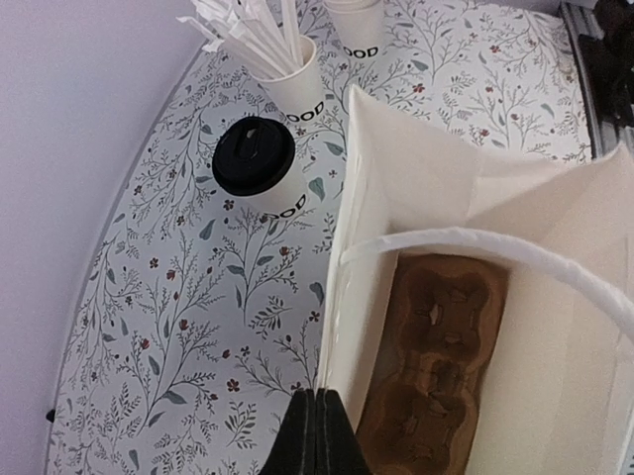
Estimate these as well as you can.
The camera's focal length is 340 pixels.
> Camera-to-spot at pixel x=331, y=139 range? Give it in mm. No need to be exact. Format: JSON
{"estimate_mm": 443}
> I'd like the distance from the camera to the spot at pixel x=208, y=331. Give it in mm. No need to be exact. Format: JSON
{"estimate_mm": 394}
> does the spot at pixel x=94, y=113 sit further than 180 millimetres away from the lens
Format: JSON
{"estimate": true}
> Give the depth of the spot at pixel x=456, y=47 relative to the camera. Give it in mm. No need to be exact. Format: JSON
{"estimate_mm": 448}
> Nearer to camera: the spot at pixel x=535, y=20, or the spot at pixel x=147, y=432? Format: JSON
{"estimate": "spot at pixel x=147, y=432"}
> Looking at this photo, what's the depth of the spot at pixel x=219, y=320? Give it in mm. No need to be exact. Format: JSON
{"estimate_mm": 395}
